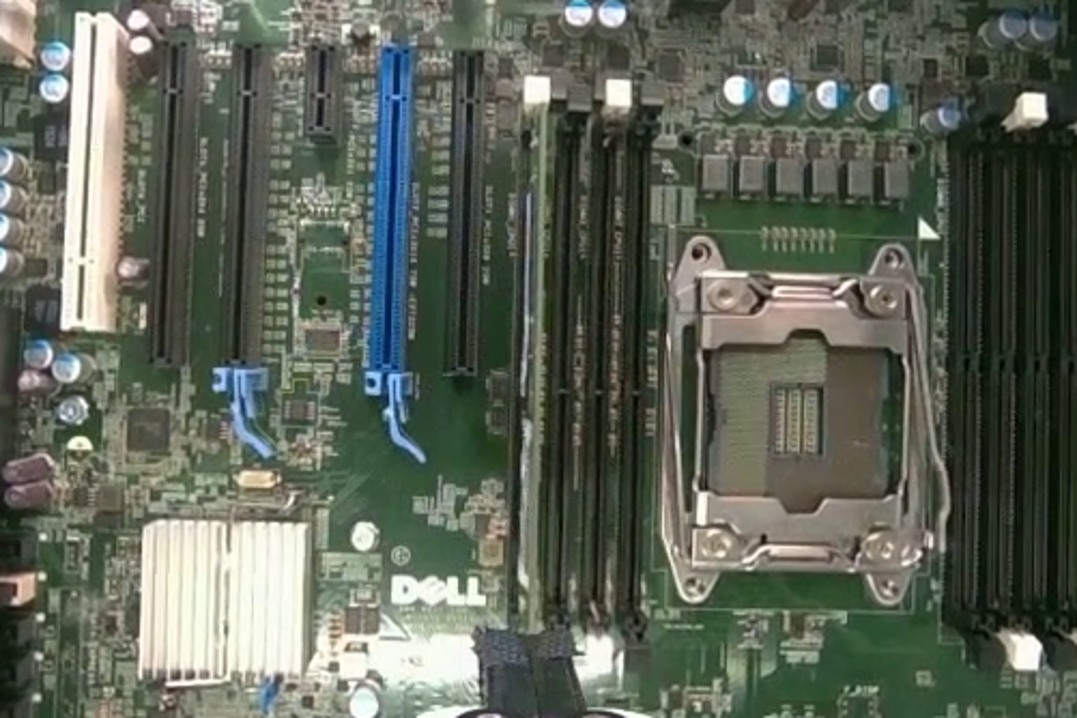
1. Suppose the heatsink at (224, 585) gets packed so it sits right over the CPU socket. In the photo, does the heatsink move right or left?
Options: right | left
right
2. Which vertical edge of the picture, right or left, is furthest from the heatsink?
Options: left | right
right
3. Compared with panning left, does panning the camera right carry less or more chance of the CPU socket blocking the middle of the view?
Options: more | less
more
